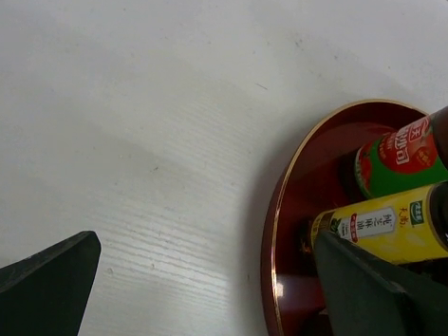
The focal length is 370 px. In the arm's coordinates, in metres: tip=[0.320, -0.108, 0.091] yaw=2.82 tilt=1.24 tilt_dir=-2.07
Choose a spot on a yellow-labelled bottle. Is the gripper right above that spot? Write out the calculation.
Yellow-labelled bottle: at (384, 227)
Going straight down, the gripper lands at: (145, 264)
Offset right in the image ~ 0.108 m
Offset up in the image ~ 0.017 m
Image right, in the arm's axes = (cos(yaw), sin(yaw)) = (cos(2.82), sin(2.82)) = (-0.949, 0.316)
Image up, in the arm's axes = (-sin(yaw), cos(yaw)) = (-0.316, -0.949)
Move = offset right * image right + offset up * image up = 0.108 * (-0.949, 0.316) + 0.017 * (-0.316, -0.949) = (-0.108, 0.018) m
New position = tip + move = (0.320, -0.108) + (-0.108, 0.018) = (0.212, -0.090) m
Distance to move = sqrt((-0.108)**2 + 0.018**2) = 0.109 m
Lined up (within 0.02 m)? 0.109 >= 0.02, so no
